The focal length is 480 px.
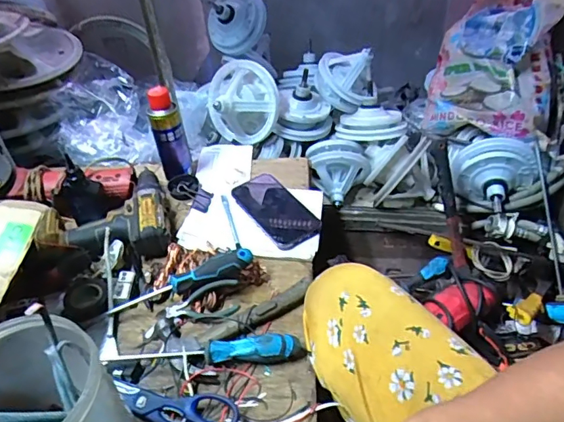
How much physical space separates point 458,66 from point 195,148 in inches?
22.12

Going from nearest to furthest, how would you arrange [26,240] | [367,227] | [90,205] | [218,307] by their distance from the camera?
[26,240], [218,307], [90,205], [367,227]

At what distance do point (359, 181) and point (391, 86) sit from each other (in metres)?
0.311

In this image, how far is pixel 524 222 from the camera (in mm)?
867

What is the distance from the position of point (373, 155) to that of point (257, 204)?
0.312m

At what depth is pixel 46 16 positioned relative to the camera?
1096 millimetres

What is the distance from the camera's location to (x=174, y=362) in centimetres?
56.5

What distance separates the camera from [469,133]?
3.046 feet

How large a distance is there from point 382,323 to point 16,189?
62.0 centimetres

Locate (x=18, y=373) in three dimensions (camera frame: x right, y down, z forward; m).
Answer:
(-0.251, 0.156, 0.451)

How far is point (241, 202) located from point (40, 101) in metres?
0.543

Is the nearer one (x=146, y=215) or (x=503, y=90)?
(x=146, y=215)

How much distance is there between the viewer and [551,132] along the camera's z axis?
2.885 feet

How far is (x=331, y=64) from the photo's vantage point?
101.5cm

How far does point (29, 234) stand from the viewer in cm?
51.9

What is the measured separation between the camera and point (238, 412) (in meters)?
0.520

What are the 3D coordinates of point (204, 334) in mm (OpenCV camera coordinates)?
(-99, 158, 606)

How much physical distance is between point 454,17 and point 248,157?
0.803m

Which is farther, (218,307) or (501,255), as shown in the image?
(501,255)

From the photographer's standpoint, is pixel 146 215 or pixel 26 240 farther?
pixel 146 215

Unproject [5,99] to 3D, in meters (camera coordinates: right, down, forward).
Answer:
(-0.572, -0.230, 0.977)

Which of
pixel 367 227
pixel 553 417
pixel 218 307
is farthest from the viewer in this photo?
pixel 367 227

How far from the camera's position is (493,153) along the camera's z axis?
83.8 cm
